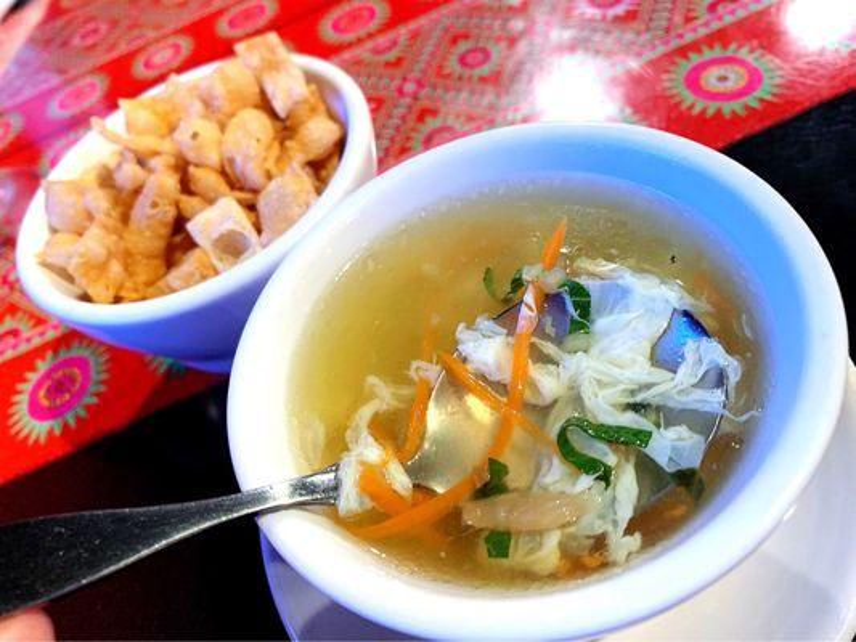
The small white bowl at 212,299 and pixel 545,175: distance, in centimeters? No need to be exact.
9cm
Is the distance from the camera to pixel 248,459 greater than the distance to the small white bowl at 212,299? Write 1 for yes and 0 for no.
0
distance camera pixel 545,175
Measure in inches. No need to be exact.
12in
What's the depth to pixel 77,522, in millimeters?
256mm
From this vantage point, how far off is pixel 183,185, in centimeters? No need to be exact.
37cm
